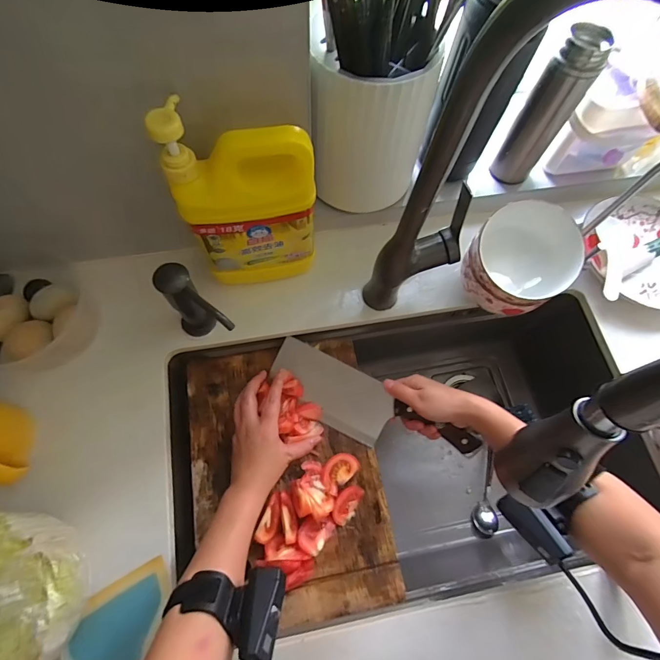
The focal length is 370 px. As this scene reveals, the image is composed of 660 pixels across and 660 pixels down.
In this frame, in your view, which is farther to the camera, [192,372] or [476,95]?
[192,372]

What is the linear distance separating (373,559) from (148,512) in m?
0.31

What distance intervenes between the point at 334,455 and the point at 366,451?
0.149ft

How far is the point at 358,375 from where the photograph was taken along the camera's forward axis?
0.51m

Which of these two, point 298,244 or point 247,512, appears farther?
point 298,244

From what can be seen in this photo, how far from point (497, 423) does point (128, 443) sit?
0.50 metres

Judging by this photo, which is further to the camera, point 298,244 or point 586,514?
point 298,244

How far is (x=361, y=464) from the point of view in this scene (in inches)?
19.97

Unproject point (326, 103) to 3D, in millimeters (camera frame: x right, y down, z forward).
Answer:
(-4, -251, 405)

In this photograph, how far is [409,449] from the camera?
691 millimetres

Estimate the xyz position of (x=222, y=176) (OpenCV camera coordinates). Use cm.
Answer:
(-10.5, -15.1, 36.0)

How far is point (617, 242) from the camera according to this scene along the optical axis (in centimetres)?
56.8

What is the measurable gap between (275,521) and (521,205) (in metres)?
0.51

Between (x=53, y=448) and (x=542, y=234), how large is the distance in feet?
2.31

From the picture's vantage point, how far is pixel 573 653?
1.299 ft

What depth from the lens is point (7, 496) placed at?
466 millimetres

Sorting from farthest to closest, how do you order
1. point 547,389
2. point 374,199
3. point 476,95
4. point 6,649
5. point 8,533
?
1. point 547,389
2. point 374,199
3. point 8,533
4. point 6,649
5. point 476,95

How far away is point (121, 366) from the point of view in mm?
544

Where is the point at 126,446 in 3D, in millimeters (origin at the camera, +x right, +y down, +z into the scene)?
(-297, 171, 535)

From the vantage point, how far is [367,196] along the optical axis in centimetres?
50.5

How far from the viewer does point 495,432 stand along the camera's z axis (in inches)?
16.68

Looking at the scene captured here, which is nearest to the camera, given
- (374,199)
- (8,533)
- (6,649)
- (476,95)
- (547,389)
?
(476,95)

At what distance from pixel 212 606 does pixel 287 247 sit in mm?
377
